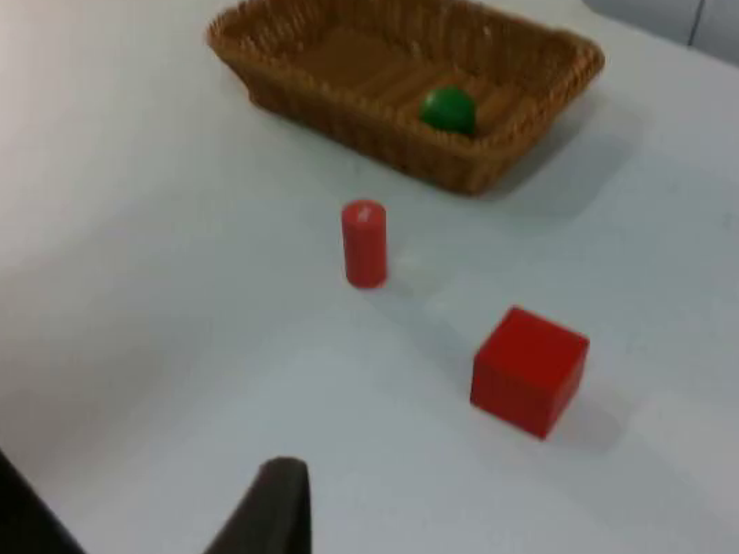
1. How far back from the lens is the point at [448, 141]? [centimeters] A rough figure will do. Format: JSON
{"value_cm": 59}
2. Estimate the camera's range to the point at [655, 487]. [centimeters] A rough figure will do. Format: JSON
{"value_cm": 47}
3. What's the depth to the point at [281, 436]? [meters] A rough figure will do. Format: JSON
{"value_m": 0.49}
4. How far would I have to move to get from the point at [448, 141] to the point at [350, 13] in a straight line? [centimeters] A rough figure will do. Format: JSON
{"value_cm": 27}
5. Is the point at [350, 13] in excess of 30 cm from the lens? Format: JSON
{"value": true}
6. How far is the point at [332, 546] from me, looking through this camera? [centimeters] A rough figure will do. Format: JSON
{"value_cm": 44}
